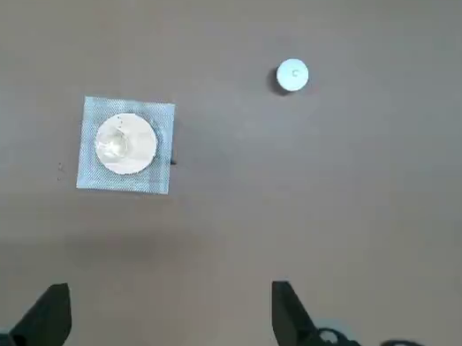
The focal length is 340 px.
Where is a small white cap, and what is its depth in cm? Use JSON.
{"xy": [292, 74], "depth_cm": 56.4}
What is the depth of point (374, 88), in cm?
59.7
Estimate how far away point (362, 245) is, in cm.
60.5
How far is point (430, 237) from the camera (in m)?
0.604
